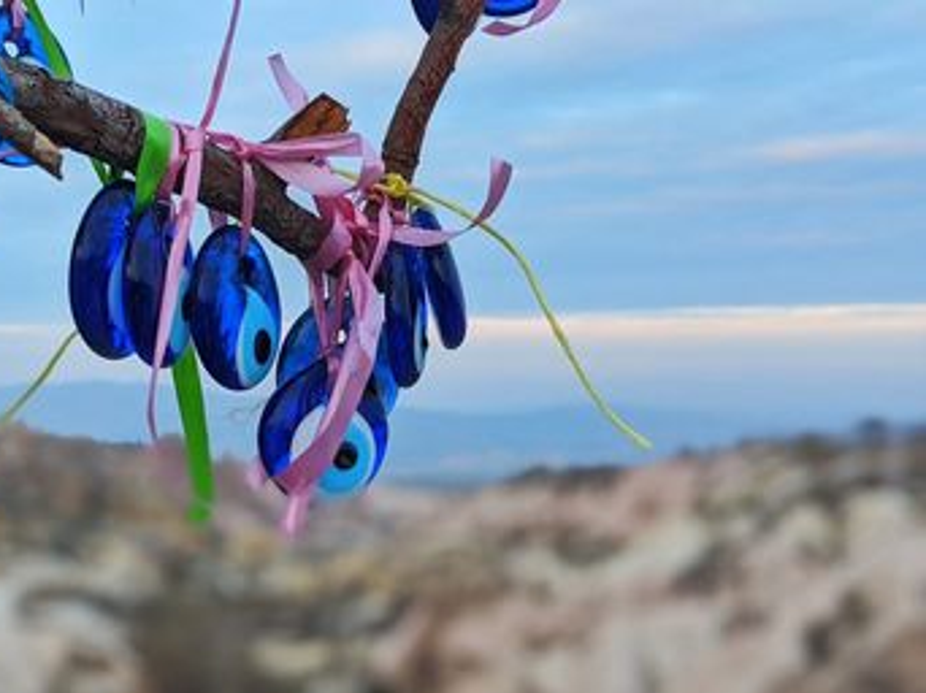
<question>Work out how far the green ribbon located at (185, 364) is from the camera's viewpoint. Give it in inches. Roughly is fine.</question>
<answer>Around 33 inches</answer>
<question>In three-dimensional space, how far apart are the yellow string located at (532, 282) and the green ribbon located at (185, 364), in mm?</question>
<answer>Around 137 millimetres</answer>
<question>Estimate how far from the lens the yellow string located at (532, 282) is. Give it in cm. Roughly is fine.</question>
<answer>Around 90 centimetres</answer>
